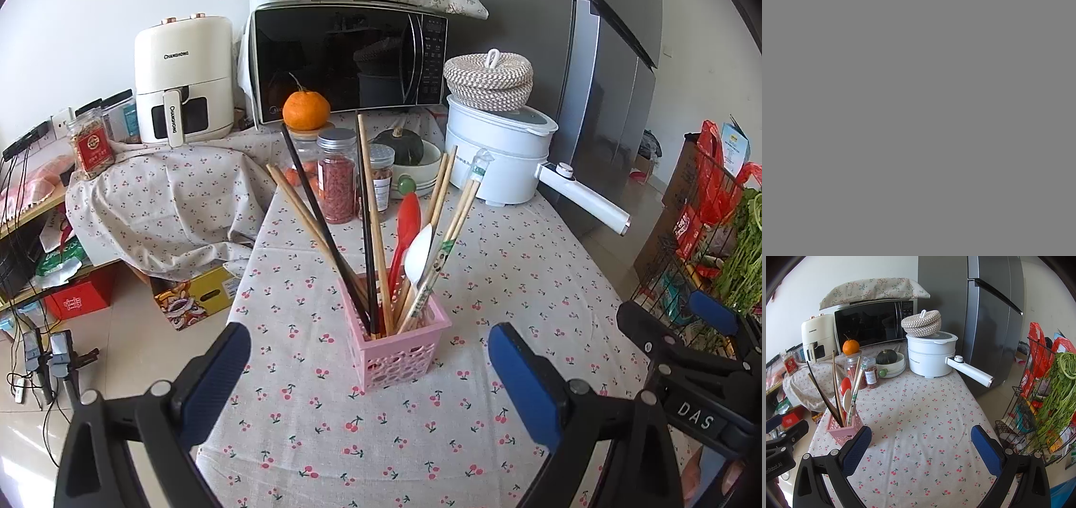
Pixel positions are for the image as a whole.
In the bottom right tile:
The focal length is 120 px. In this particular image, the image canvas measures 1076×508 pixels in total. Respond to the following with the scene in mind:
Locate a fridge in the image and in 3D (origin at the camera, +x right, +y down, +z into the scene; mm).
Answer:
(988, 314), at (352, -412, 455)

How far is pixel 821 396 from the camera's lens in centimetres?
20.9

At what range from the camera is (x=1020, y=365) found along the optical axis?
1.63 meters

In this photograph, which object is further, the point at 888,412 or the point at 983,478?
the point at 888,412

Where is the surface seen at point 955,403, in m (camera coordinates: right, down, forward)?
(0.118, 0.040, 0.407)

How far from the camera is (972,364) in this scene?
0.60 metres

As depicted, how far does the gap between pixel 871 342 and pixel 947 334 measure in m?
0.40

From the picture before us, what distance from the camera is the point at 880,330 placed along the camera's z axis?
0.57m

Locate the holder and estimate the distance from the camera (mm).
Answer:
(844, 429), 197 mm

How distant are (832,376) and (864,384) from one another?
0.29m

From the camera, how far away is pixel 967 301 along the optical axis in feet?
1.41

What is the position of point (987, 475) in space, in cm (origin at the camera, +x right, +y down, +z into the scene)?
(15.5, 19.5, 19.6)

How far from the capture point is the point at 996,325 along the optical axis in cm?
52.9

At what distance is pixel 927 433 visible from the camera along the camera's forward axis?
1.032 feet

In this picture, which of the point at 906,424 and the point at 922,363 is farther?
the point at 922,363

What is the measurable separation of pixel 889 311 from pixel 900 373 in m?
0.35

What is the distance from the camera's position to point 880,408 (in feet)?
1.27

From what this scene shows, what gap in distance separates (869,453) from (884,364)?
1.194ft

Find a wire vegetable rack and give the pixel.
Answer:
[1046,401]

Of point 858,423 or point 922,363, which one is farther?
point 922,363
